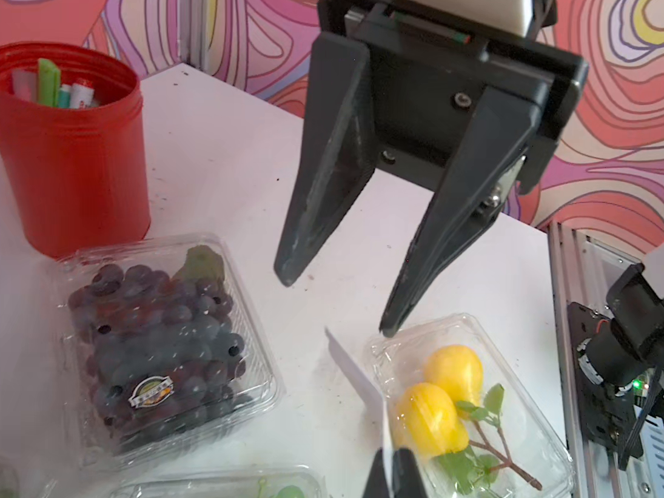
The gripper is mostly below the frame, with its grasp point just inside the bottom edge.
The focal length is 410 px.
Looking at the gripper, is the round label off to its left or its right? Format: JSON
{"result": "left"}
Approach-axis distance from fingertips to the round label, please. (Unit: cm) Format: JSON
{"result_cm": 14}
